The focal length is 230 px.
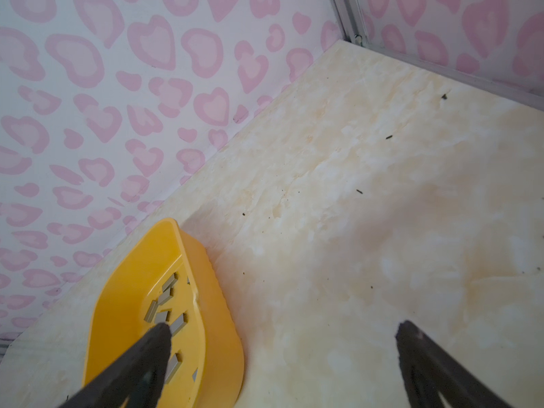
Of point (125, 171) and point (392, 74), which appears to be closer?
point (392, 74)

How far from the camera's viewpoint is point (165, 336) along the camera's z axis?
9.4 centimetres

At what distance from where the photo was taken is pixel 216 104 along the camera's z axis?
47.1cm

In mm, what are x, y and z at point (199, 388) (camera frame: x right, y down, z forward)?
(-51, 122, 164)

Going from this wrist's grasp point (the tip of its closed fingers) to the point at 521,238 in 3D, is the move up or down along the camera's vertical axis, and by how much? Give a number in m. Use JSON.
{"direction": "up", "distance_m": 0.029}

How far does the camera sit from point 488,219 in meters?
0.164

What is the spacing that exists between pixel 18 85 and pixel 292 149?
1.462 feet

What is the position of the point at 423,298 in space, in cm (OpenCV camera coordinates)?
(11.3, 6.6, 16.5)

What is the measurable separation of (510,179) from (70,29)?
56.9 cm

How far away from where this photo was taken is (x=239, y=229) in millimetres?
324

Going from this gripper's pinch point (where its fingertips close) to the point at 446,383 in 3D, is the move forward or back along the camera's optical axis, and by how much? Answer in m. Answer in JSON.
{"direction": "back", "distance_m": 0.033}

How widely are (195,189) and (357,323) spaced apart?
0.376 metres

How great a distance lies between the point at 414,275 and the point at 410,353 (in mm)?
116

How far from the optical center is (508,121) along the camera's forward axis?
0.610 feet

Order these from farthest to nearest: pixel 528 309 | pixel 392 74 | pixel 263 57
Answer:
pixel 263 57, pixel 392 74, pixel 528 309

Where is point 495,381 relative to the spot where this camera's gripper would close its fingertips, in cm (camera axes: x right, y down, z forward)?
(12.7, 4.6, 3.2)

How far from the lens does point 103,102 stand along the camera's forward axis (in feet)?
1.386

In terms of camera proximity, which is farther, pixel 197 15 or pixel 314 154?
pixel 197 15

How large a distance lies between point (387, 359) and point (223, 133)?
1.543 ft

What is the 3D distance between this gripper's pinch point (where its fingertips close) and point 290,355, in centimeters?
13.2

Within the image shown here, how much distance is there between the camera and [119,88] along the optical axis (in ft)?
1.364

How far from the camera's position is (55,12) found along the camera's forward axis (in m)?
0.344

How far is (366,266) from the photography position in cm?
20.0

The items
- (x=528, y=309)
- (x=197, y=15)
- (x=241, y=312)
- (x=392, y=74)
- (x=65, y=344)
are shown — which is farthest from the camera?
(x=65, y=344)

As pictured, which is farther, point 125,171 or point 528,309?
point 125,171

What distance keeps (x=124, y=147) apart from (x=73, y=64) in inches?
5.54

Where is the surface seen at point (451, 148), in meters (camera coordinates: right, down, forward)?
(0.166, -0.048, 0.204)
